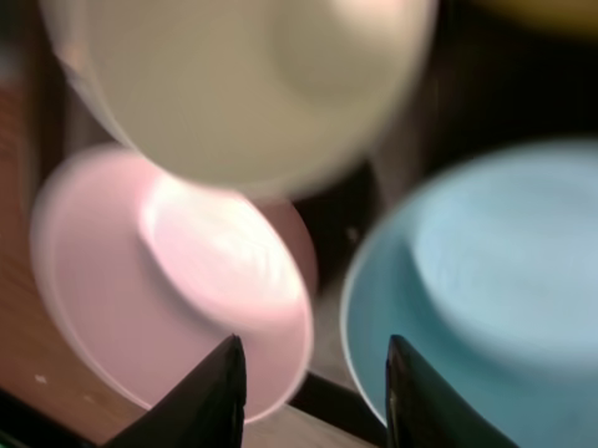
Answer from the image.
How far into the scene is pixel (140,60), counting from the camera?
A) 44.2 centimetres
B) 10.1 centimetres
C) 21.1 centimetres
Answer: B
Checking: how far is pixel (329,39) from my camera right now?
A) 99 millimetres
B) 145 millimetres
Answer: B
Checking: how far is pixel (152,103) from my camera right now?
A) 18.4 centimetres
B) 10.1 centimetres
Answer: B
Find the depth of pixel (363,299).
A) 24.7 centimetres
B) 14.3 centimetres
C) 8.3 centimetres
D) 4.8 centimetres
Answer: B
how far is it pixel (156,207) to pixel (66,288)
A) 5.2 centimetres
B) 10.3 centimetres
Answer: A
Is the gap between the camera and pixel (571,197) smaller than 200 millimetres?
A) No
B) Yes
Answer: B
